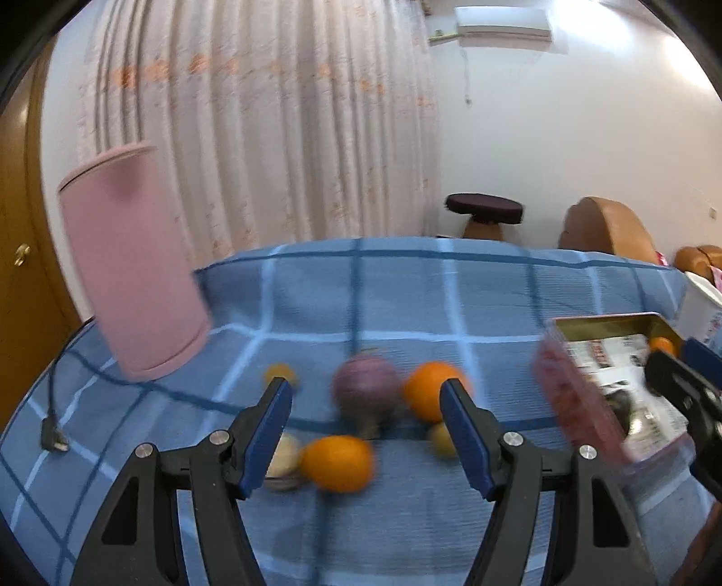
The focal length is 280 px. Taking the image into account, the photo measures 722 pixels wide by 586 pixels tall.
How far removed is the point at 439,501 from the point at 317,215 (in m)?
1.339

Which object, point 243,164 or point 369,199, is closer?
point 243,164

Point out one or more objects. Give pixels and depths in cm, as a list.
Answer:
- pink cylinder [131, 262]: 18.2 cm
- purple fruit [367, 388]: 16.4 cm

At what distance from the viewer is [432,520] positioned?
0.395 feet

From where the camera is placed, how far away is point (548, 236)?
6.665 feet

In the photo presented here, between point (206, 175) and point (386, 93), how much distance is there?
52.84 inches

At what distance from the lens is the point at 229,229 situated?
92.5cm

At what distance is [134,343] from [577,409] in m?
0.383

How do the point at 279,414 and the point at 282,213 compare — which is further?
the point at 282,213

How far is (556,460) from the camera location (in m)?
0.062

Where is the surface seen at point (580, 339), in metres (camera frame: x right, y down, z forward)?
(0.219, 0.029, 0.215)

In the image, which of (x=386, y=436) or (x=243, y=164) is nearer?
(x=386, y=436)

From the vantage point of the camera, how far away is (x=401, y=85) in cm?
148.9

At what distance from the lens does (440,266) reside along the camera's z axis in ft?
0.984

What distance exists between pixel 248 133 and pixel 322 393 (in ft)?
3.567

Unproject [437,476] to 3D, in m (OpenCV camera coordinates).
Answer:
(0.046, 0.103, 0.146)

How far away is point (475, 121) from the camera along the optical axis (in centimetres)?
185.9

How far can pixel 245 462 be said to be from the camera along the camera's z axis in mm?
66
